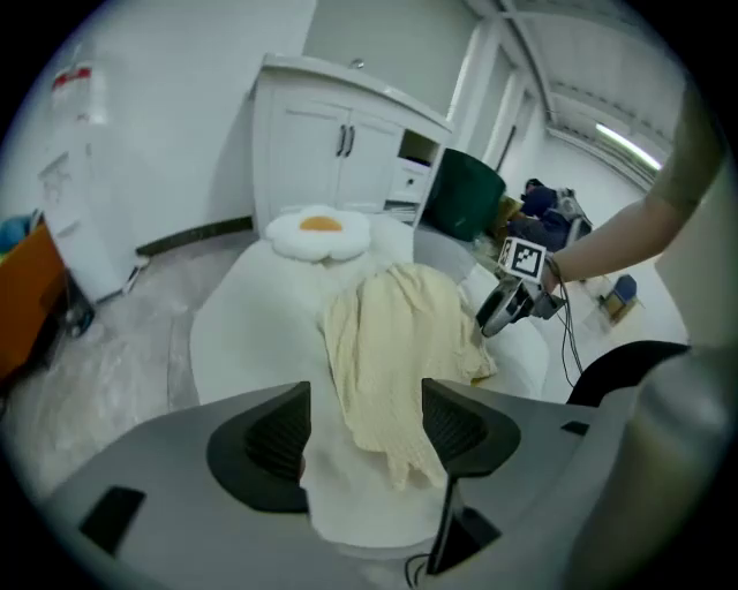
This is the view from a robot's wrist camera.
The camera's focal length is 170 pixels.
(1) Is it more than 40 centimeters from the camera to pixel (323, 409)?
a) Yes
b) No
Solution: b)
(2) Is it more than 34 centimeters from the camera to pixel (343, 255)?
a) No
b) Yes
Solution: b)
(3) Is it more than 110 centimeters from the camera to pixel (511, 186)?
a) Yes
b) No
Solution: a)
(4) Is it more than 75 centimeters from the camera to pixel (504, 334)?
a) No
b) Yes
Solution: a)
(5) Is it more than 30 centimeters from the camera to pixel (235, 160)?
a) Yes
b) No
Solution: a)
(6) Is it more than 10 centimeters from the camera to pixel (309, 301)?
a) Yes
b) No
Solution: a)
